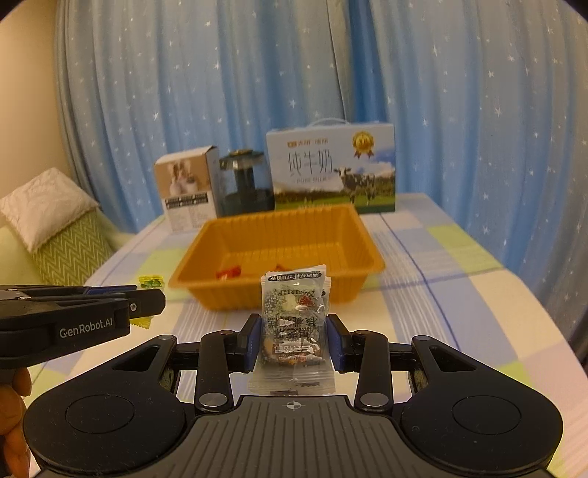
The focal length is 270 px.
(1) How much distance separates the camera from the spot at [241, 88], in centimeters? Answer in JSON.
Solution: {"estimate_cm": 74.7}
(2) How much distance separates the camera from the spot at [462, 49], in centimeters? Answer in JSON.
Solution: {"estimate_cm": 48.2}
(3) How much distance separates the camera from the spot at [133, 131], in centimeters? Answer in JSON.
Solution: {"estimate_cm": 100.5}
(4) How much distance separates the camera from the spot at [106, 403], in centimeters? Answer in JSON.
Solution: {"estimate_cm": 4.7}
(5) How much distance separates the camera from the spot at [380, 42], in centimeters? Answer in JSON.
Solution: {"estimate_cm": 53.2}
